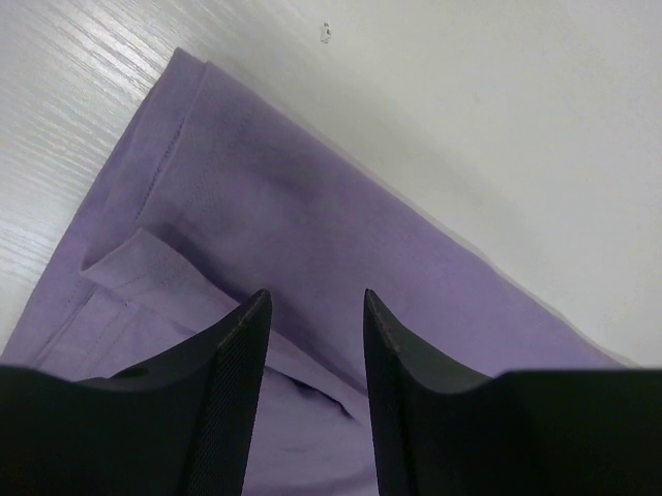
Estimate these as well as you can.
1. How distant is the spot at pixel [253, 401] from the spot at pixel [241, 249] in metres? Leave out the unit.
0.079
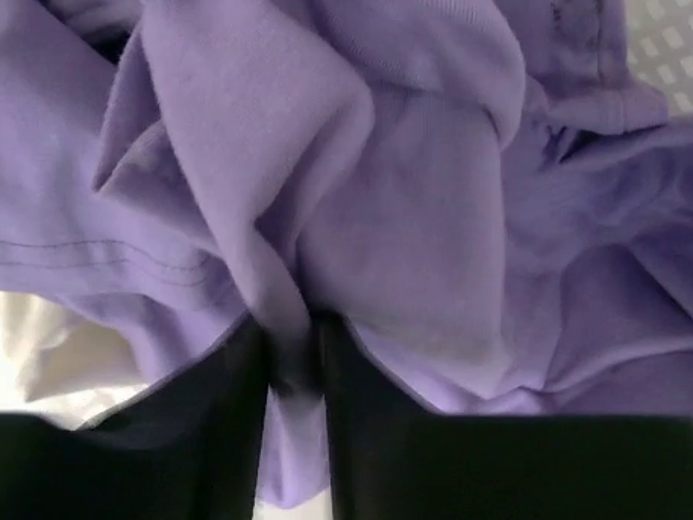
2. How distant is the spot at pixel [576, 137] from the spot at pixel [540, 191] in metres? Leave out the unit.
0.024
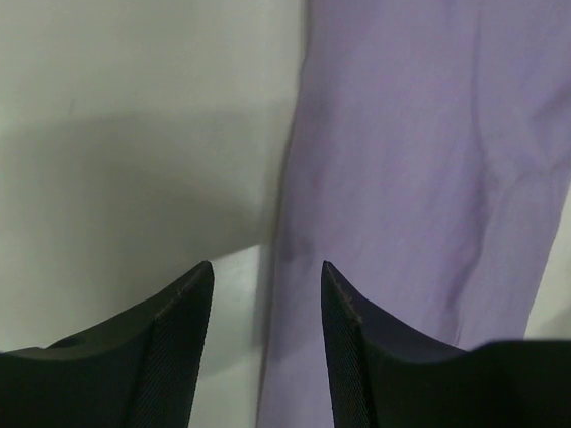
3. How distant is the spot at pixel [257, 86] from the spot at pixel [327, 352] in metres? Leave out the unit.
0.092
